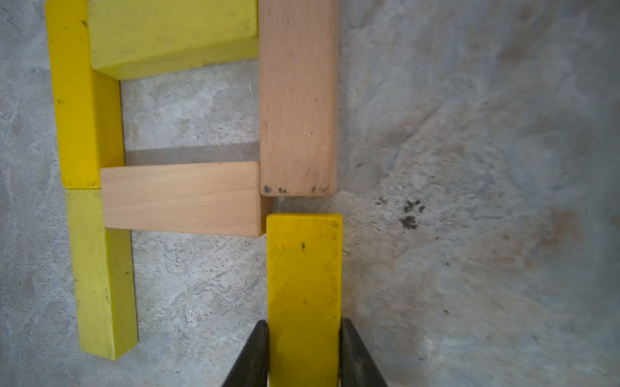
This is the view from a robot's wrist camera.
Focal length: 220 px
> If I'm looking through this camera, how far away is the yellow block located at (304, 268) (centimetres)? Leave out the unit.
7.9
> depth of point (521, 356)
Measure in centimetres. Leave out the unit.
8.0
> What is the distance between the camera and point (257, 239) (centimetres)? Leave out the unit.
10.7
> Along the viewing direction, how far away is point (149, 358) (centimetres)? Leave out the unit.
13.5
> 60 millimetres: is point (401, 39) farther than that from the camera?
yep
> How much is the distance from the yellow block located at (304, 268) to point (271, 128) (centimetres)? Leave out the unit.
5.1
